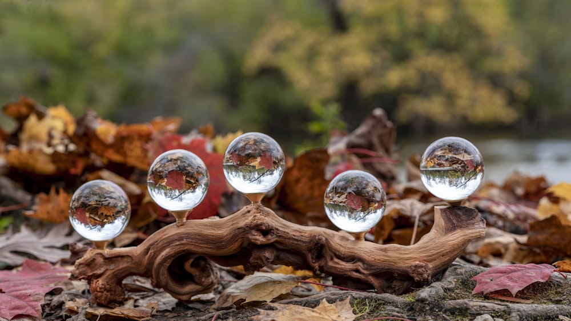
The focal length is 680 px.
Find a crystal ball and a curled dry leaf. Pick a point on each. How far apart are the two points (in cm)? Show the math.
Crystal ball: at (451, 168), depth ≈ 65.6 cm
Curled dry leaf: at (309, 313), depth ≈ 60.6 cm
Offset across the image ≈ 19.0 cm
Depth offset = 65.6 - 60.6 = 5.0 cm
Straight-line distance = √(offset across the image² + depth offset²) = √(19.0² + 5.0²) = 19.6 cm
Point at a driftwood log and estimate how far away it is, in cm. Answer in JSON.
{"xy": [268, 247], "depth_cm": 67.8}
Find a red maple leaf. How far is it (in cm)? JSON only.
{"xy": [511, 277], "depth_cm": 62.8}
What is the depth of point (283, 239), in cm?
66.9
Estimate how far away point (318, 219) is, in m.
0.908
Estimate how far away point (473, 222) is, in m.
0.670
